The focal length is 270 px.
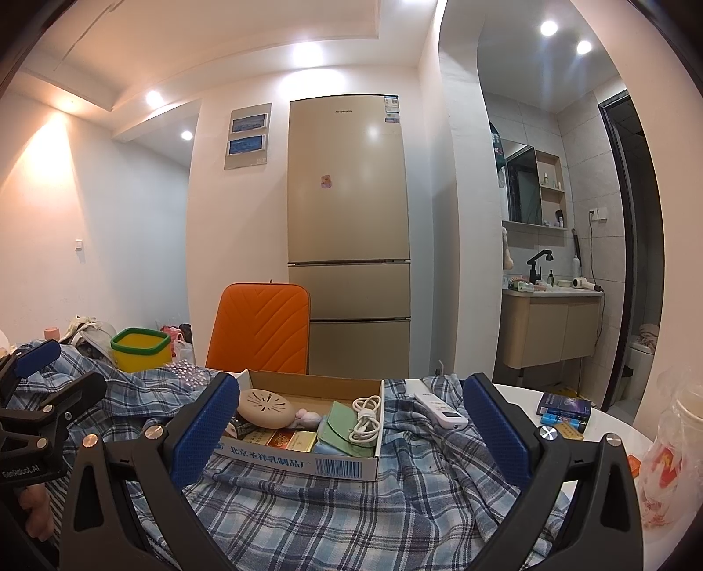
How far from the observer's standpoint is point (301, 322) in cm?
69.5

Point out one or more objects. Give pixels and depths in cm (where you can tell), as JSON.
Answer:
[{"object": "plastic bag", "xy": [672, 457]}, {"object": "shallow cardboard box", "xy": [308, 461], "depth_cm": 25.1}, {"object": "blue plaid cloth", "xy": [334, 510], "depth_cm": 20.3}, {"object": "round beige disc", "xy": [266, 409], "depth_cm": 31.4}, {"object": "folded green cloth", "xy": [347, 422], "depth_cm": 32.0}, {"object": "white remote", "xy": [442, 409], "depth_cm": 34.5}]

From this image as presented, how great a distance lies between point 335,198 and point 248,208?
82.4 centimetres

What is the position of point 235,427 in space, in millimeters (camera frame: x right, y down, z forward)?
(-144, 162, 283)

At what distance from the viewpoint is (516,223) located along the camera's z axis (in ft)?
5.002

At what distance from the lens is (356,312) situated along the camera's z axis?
116.1 centimetres

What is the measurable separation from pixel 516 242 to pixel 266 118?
194.3 centimetres

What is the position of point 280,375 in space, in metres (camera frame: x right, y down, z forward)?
(-0.124, 0.137, 0.443)

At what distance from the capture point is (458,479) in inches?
8.86

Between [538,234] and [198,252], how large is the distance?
243.6cm

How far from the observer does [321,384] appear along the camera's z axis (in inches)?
17.07

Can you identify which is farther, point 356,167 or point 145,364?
point 356,167

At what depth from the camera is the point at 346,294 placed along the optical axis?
1.152 m

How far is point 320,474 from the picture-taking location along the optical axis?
0.834 feet

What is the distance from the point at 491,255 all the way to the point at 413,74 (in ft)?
4.867

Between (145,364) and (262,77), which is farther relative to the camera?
(262,77)

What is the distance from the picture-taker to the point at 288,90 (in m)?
1.504
